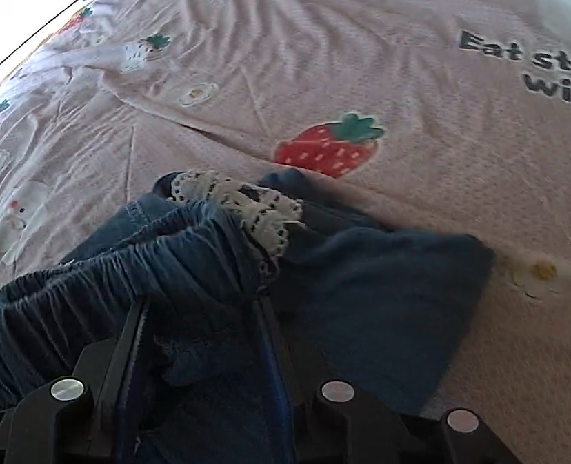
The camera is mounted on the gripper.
- What's the depth of pixel x=29, y=25 in this frame?
a) 792.0 cm
b) 215.0 cm
c) 112.0 cm
d) 412.6 cm
- c
- How much farther than pixel x=383, y=256 is pixel x=502, y=55 from the camera?
a) 16.0 cm
b) 5.2 cm
c) 9.1 cm
- c
- How far off is pixel x=386, y=262 from whoever took this picture?
a) 8.6 cm
b) 15.9 cm
- b
